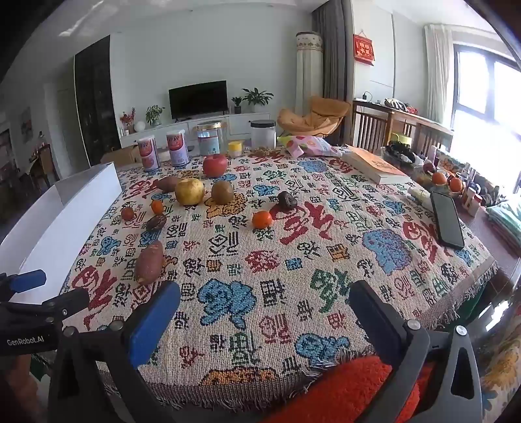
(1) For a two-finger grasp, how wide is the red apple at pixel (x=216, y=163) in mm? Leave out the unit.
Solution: 64
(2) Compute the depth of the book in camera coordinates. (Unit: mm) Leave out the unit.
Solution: 483
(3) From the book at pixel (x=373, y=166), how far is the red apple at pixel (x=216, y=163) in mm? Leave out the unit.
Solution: 427
